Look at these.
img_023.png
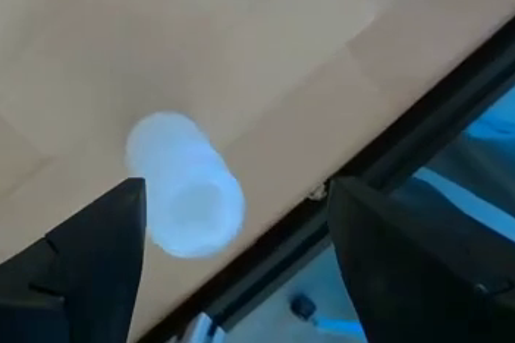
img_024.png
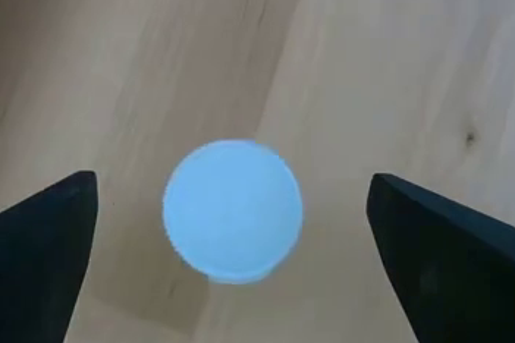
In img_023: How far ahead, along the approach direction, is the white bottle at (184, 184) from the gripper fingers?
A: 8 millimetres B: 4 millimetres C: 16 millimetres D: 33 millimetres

D

